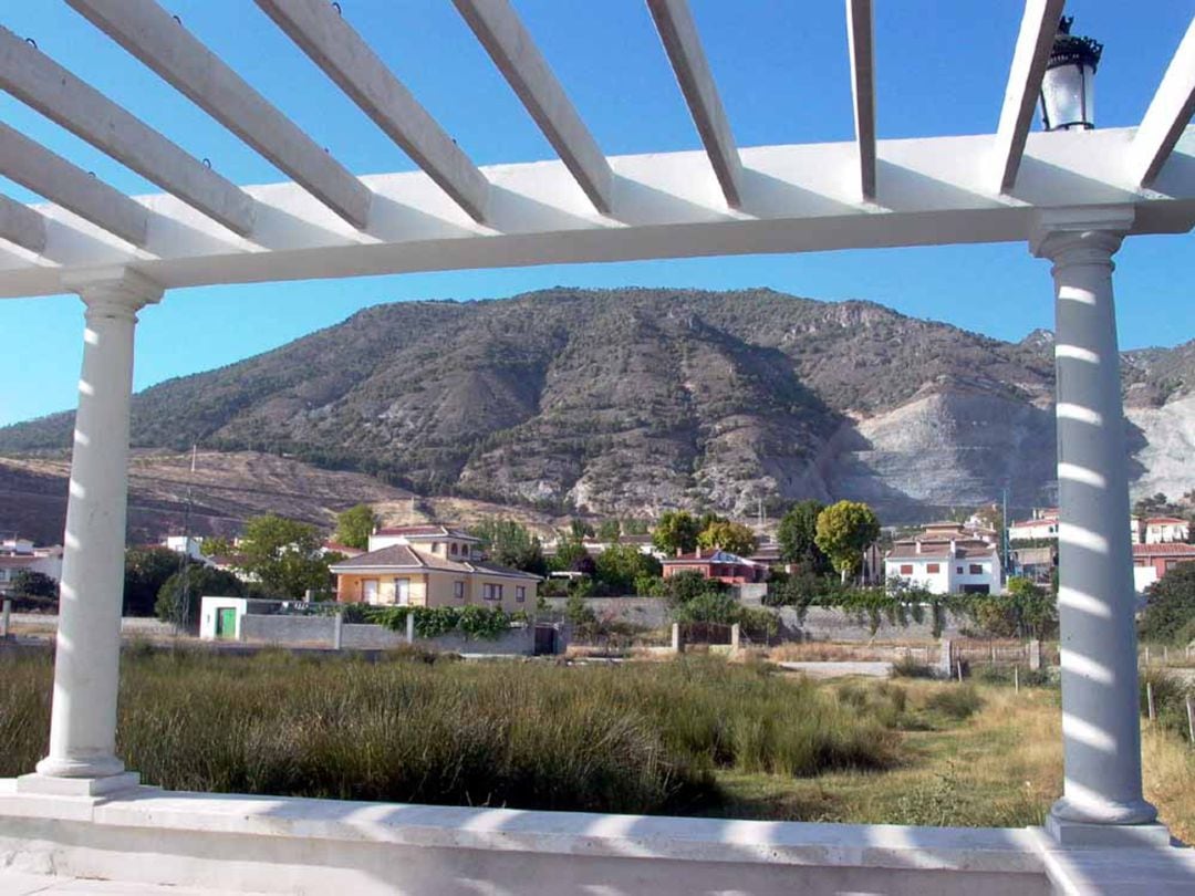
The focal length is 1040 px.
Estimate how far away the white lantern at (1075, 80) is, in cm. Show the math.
Endpoints: (1071, 16), (1059, 131)
Physical size ~ 38.5 cm
Size in the image = sqrt((1071 - 1059)**2 + (131 - 16)**2) = 116 px
Depth = focal length * physical size / size in the image = 1040 * 38.5 / 116 = 345.2 cm
